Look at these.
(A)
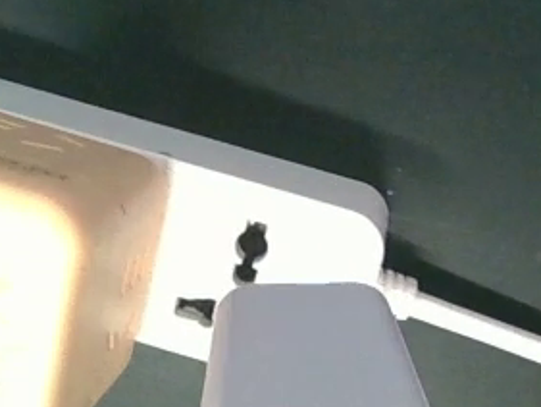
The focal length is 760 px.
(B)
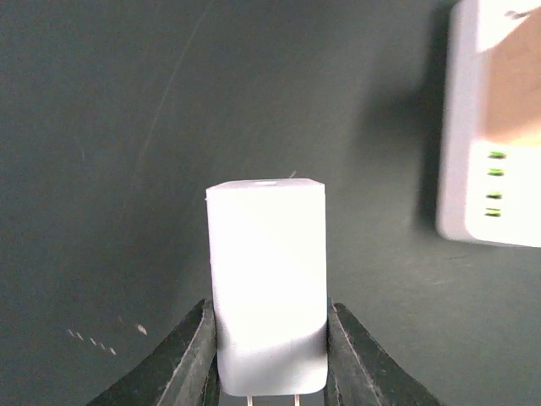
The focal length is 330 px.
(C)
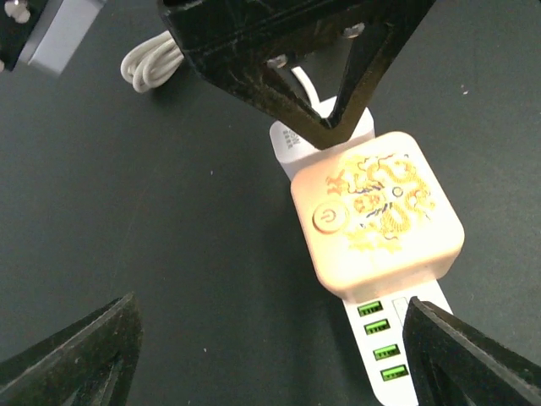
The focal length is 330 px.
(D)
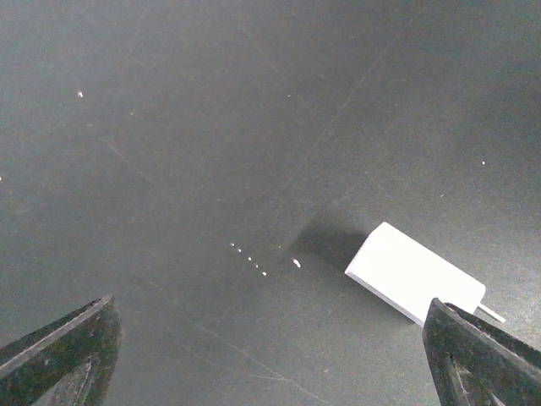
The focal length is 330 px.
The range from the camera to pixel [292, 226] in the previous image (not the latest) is 0.237 m.
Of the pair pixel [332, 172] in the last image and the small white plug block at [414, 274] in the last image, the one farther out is pixel [332, 172] in the last image.
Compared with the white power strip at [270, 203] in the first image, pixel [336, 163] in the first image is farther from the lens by 0.028 m.
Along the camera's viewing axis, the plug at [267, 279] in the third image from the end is 0.081 m out.
